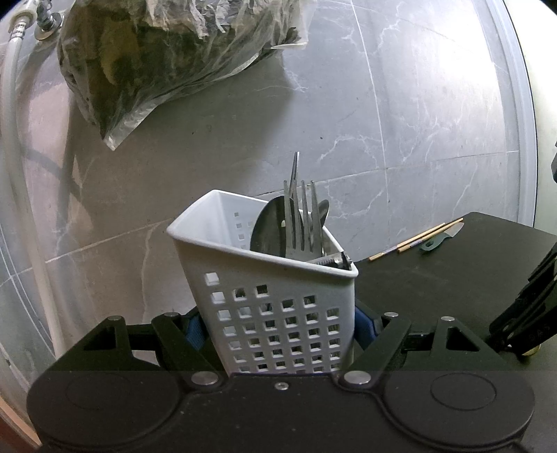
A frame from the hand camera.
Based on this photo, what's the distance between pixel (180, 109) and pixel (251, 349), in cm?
27 centimeters
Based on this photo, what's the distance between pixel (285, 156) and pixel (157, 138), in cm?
16 centimeters
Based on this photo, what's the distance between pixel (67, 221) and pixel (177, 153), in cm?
16 centimeters
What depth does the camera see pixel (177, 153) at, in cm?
27 centimeters
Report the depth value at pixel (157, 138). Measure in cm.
26 centimeters
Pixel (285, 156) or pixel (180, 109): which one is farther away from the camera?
pixel (285, 156)
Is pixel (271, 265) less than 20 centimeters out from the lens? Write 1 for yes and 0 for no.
1
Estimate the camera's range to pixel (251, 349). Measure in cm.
10 centimeters
